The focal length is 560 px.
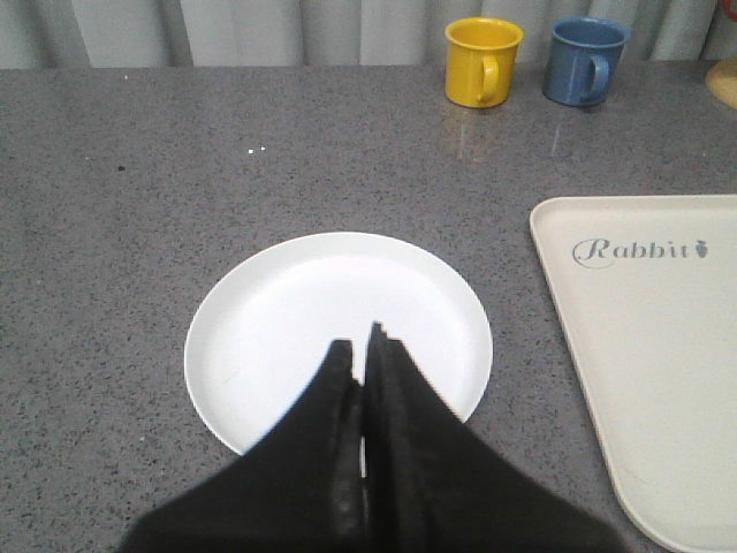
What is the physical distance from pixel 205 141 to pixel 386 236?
0.803 feet

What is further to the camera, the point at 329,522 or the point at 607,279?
the point at 607,279

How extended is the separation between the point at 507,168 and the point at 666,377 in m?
0.23

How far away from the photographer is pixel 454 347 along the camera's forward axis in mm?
359

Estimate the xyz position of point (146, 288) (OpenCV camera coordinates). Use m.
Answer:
(-0.160, 0.027, 0.409)

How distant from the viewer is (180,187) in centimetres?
50.0

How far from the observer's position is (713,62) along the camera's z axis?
0.66 meters

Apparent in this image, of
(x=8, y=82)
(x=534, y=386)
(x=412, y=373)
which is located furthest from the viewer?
(x=8, y=82)

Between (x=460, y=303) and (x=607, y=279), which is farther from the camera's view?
(x=607, y=279)

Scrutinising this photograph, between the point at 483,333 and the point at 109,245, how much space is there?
0.29 meters

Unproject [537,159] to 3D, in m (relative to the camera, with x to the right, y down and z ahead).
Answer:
(0.154, -0.084, 0.521)

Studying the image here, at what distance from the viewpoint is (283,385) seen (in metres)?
0.34

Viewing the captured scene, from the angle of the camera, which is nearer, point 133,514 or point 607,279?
point 133,514

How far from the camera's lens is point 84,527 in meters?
0.28

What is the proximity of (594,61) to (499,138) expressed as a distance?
121mm

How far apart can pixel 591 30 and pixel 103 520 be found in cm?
59.8

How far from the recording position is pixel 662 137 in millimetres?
544

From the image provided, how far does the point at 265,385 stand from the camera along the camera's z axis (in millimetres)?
345

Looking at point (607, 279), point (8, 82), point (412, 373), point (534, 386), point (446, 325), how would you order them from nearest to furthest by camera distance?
point (412, 373), point (534, 386), point (446, 325), point (607, 279), point (8, 82)

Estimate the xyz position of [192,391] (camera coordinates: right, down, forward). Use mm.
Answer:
(-100, 79, 320)

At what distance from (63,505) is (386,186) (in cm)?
32.6

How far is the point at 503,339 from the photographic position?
368 millimetres

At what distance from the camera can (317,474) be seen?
69 mm
